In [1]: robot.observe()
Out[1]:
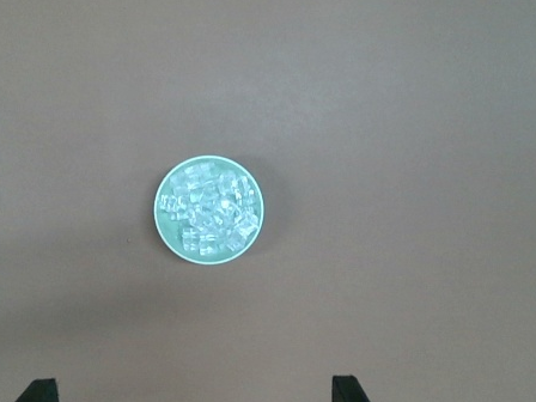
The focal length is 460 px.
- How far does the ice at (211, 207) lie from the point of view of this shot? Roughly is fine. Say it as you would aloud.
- Five hundred eighty millimetres.
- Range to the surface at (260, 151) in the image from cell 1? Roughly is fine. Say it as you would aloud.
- Six hundred nineteen millimetres.
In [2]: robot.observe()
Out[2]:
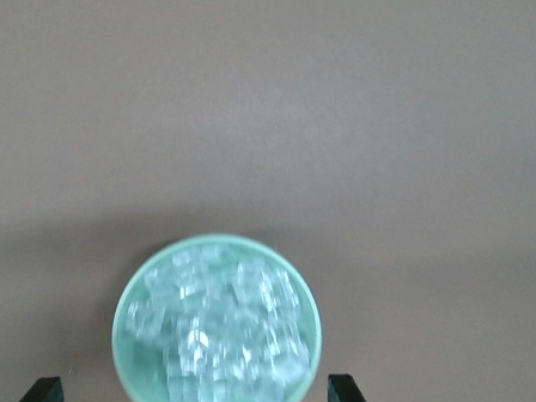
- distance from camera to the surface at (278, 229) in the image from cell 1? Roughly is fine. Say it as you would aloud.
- Six hundred thirty-one millimetres.
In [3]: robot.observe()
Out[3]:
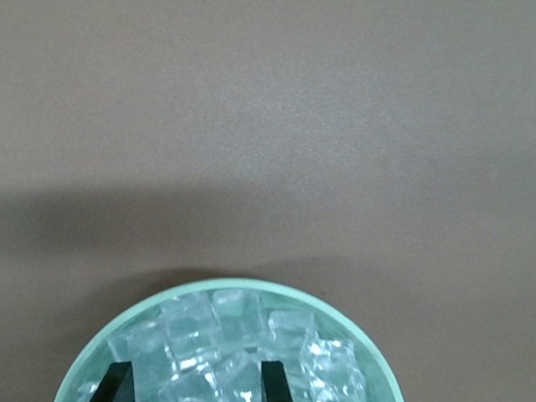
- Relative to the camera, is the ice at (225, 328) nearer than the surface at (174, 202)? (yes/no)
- Yes.
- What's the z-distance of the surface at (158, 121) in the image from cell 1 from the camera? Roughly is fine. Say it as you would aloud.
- Five hundred ninety-nine millimetres.
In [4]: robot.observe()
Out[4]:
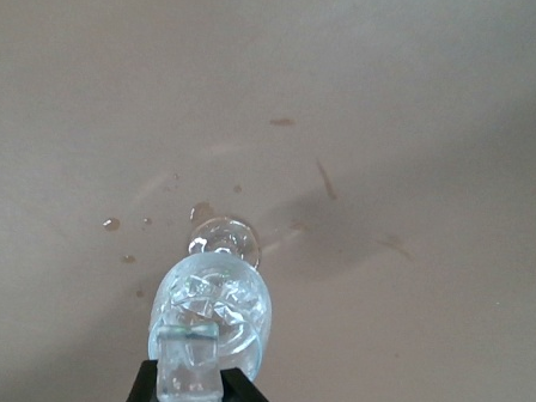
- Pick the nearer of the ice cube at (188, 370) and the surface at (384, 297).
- The ice cube at (188, 370).
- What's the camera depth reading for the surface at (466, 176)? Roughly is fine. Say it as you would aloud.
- Four hundred forty-two millimetres.
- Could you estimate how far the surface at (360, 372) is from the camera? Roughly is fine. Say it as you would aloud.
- Four hundred seventy-seven millimetres.
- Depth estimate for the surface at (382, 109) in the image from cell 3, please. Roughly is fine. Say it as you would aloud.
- Two hundred twenty-one millimetres.
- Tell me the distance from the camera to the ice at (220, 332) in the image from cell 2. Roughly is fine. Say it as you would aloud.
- Three hundred nine millimetres.
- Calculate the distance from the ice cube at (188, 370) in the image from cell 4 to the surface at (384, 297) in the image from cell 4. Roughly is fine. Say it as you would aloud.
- Three hundred fifty-two millimetres.
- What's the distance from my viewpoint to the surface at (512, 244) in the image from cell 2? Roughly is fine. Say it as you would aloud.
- Three hundred seventy millimetres.
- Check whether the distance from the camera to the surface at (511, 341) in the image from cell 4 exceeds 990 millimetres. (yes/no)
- No.
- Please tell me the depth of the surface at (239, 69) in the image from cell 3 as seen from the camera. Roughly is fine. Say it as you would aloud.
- Two hundred eleven millimetres.
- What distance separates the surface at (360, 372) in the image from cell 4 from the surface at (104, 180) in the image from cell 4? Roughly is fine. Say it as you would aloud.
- Three hundred twenty-two millimetres.
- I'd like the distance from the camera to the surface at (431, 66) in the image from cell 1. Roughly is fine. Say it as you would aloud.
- Six hundred thirty-eight millimetres.
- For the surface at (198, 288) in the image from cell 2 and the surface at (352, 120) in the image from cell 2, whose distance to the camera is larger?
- The surface at (352, 120) in the image from cell 2.
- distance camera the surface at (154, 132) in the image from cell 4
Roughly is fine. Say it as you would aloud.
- Four hundred twenty-seven millimetres.
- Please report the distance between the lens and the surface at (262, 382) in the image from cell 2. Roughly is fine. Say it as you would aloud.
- Three hundred six millimetres.
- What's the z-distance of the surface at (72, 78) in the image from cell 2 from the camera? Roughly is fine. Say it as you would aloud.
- Three hundred twenty-five millimetres.
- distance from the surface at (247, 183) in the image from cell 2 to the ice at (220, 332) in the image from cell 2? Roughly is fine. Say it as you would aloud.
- One hundred eight millimetres.
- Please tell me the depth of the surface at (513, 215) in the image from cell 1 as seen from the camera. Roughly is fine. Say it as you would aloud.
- Six hundred seventy-two millimetres.
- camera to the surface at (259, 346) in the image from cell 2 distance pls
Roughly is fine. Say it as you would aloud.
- Three hundred ten millimetres.
